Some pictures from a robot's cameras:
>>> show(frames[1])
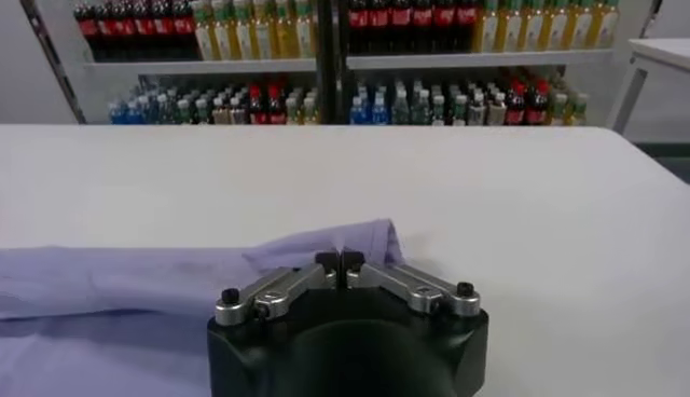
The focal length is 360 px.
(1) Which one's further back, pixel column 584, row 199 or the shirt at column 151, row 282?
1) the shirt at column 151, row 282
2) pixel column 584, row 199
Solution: 2
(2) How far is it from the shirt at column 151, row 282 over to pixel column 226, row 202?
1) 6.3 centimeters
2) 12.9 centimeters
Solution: 2
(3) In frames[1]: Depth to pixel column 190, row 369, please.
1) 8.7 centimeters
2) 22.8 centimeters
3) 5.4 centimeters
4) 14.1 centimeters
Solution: 2
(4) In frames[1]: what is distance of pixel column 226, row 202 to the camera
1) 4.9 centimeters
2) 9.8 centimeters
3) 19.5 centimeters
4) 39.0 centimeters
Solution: 4
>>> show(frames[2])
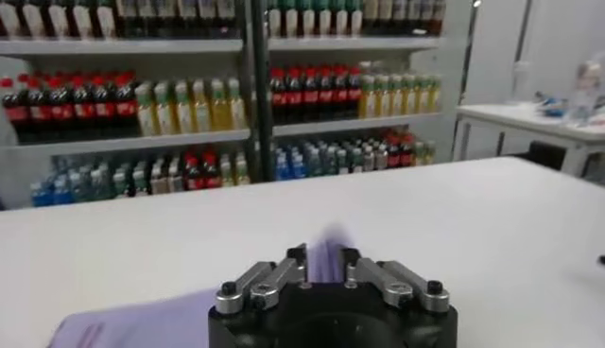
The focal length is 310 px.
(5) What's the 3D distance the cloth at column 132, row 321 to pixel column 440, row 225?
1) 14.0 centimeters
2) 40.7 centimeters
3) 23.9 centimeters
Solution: 2
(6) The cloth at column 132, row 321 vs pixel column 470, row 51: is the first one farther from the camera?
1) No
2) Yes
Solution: 1
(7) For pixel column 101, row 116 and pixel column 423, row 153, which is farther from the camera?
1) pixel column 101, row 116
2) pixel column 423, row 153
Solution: 2
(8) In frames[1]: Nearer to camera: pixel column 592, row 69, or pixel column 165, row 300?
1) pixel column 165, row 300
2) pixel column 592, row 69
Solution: 1
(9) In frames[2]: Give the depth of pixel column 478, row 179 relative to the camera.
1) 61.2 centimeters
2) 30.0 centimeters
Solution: 1
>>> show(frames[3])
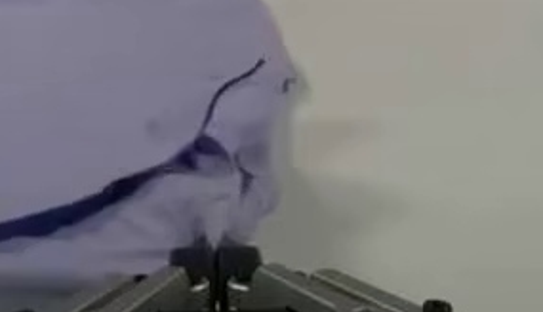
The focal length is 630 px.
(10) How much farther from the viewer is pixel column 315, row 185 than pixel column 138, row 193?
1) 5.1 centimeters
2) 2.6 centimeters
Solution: 1
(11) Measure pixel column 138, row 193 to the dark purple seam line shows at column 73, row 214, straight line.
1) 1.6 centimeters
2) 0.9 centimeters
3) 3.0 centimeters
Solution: 3
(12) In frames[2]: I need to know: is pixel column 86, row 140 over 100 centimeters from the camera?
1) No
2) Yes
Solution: 2
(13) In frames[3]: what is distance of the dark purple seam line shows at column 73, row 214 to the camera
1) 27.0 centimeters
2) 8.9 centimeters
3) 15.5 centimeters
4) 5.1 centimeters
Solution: 1
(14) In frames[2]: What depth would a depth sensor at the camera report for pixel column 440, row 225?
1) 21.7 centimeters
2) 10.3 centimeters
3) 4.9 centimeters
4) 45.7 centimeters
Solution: 4
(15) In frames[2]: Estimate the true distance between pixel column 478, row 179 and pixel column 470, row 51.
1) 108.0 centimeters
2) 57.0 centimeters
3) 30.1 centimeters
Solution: 1
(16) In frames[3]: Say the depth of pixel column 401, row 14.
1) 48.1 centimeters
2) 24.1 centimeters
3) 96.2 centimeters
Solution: 1
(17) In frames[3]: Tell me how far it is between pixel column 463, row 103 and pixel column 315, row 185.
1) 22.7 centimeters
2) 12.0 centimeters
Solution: 2
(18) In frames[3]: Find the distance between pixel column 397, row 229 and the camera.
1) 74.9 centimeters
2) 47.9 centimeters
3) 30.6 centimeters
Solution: 3
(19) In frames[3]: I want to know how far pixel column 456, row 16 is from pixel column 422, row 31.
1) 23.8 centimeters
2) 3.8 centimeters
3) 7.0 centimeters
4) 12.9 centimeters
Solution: 2
